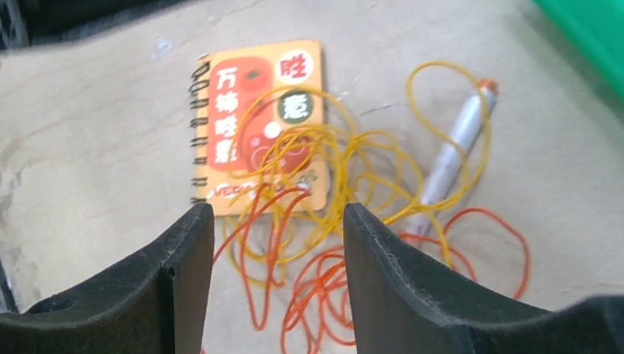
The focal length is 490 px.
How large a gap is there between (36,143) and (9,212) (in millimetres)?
54

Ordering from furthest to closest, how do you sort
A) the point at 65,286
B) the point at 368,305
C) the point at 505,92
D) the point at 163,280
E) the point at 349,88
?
the point at 65,286 → the point at 349,88 → the point at 505,92 → the point at 368,305 → the point at 163,280

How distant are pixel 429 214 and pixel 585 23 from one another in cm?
11.6

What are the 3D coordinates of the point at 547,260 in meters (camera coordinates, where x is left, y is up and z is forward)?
(-0.116, -0.041, 0.248)

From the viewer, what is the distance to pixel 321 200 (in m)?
0.28

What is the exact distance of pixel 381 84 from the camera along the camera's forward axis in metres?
0.29

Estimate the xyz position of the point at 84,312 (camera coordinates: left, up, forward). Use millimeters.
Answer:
(32, -19, 66)

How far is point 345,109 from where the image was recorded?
0.948ft

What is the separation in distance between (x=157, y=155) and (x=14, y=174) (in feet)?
0.40

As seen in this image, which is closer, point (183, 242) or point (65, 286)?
point (183, 242)

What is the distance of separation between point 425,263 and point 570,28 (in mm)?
193

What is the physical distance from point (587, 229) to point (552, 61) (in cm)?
9.0

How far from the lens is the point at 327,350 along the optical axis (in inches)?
10.46

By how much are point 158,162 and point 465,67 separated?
197 millimetres

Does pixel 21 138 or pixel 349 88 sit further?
pixel 21 138

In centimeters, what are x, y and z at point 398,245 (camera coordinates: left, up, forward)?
(-1.9, -1.5, 10.8)

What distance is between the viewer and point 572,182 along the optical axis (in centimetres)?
25.2

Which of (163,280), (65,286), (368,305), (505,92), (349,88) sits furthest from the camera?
(65,286)

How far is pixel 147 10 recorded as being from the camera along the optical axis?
130 mm

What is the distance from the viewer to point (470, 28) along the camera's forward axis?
28.0 centimetres

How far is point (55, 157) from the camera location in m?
0.34

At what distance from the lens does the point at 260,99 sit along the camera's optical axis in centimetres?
29.2
